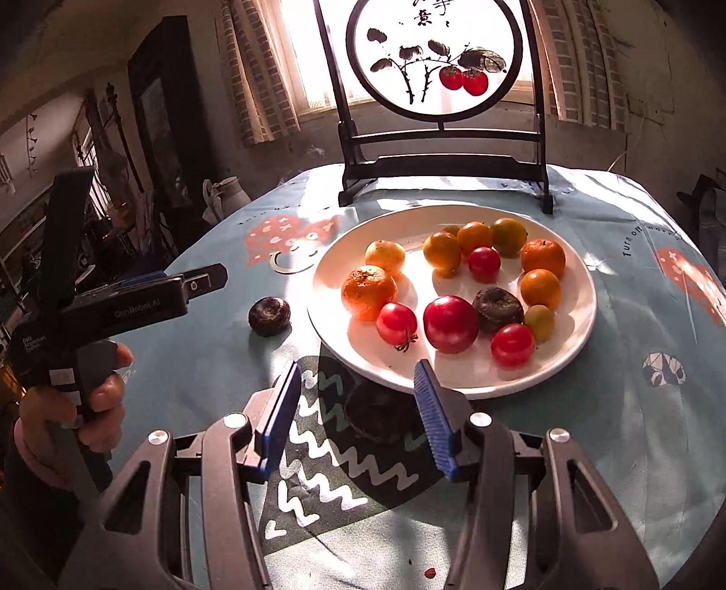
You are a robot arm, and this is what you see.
When you look at this photo, can you tell me which of the two, the point at column 381, row 94 or the plate @ column 576, row 327, is positioned farther away from the camera that took it?
Answer:
The point at column 381, row 94
When you look at this photo, can you tell me which of the two, the point at column 419, row 442 or the point at column 506, row 176, is positioned farther away from the camera that took it?
Answer:
The point at column 506, row 176
When you look at this photo, can you tell me which of the two, the point at column 384, row 508 or the point at column 484, row 271, is positioned farther away from the camera that took it?
Answer:
The point at column 484, row 271
When you look at this photo, can you tell me which of the two, the point at column 316, row 208 or the point at column 473, row 96, is positioned farther away from the camera that took it?
Answer:
The point at column 316, row 208
What distance separates the plate @ column 576, row 327 from the point at column 381, row 94 in cm?
Answer:
46.9 centimeters
